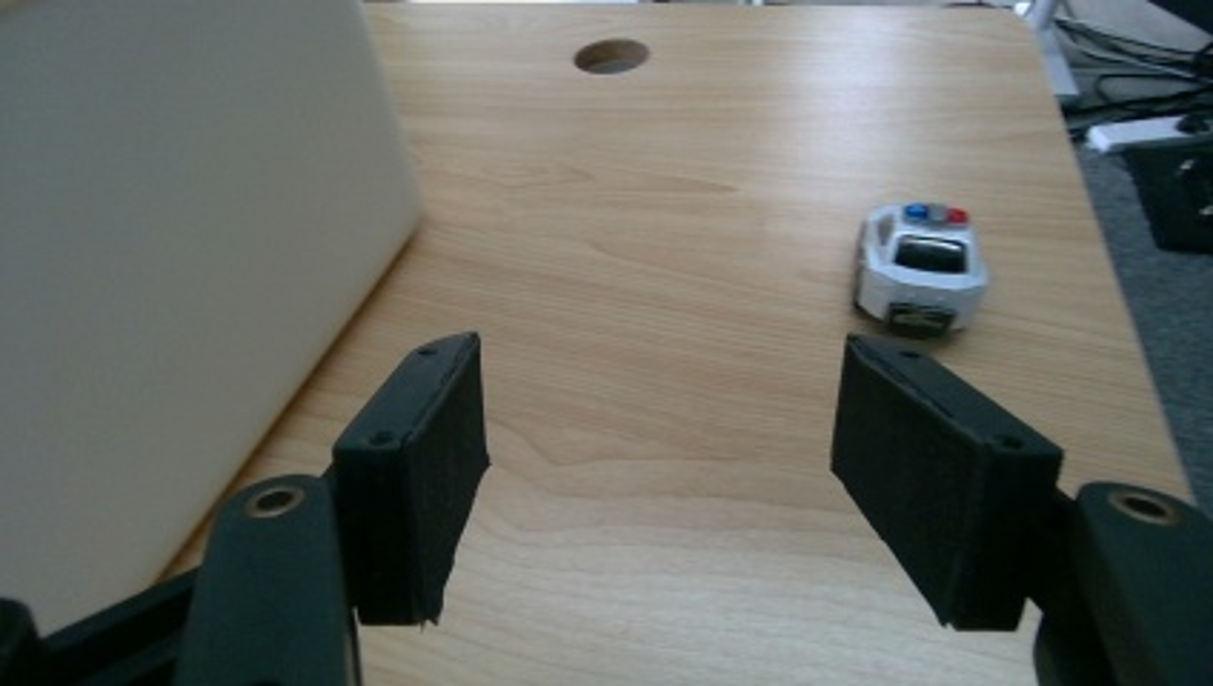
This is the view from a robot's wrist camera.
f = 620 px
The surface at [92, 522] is 42 mm above the table.
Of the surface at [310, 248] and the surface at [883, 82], the surface at [883, 82] is lower.
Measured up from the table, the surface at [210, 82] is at 111 mm.
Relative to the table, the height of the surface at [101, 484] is 47 mm.
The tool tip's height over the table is 92 mm.
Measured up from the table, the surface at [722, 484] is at 0 mm.
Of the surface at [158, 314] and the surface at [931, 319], the surface at [158, 314] is higher.
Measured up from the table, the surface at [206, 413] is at 36 mm.
